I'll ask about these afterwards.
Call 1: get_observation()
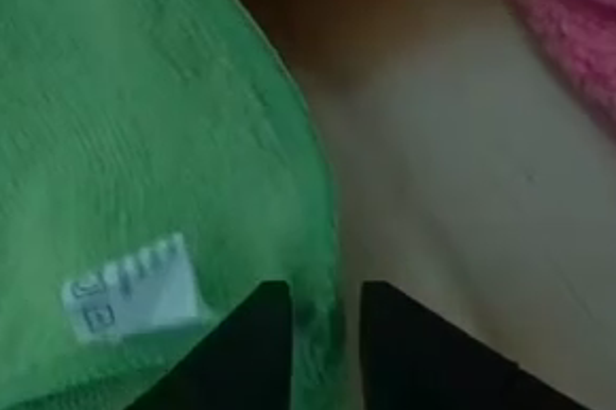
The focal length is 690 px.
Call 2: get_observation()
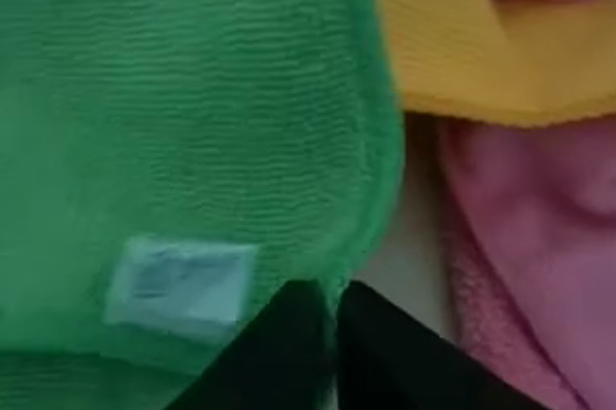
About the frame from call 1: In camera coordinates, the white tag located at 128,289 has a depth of 119 mm.
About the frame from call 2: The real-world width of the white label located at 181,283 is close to 16 mm.
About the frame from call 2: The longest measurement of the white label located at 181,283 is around 23 mm.
